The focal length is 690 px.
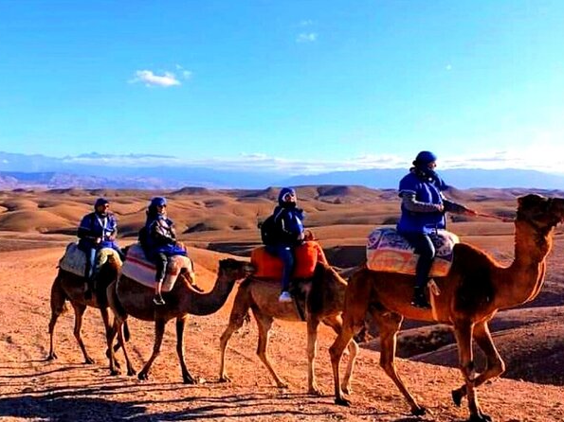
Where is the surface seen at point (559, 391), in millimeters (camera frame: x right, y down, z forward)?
(4521, 2940, 11251)

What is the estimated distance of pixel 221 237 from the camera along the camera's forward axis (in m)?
70.9

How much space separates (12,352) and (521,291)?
9970 mm

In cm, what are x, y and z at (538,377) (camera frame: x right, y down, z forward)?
(528, 342, 1421)

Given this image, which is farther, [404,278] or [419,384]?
[419,384]

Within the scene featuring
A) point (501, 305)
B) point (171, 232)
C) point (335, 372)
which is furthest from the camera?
point (171, 232)

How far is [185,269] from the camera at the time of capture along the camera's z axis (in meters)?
11.4

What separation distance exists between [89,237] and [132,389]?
3319 millimetres

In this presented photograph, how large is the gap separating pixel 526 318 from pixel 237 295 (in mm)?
11437

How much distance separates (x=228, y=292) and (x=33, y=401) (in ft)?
10.6

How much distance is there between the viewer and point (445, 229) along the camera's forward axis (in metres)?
9.31

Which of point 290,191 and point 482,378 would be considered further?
point 290,191

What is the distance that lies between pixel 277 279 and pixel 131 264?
8.51ft

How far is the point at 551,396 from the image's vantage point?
1053 cm

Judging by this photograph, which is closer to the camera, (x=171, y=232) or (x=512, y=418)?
(x=512, y=418)

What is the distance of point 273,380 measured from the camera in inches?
452

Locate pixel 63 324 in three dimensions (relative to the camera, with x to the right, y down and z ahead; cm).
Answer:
(-535, 277, 1671)

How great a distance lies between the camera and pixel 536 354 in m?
15.1

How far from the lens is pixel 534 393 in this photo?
1077cm

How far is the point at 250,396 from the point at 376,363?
4.07 metres

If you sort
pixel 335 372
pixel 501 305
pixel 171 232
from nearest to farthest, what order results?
1. pixel 501 305
2. pixel 335 372
3. pixel 171 232

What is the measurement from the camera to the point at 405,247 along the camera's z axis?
903 centimetres

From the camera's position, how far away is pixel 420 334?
19822mm
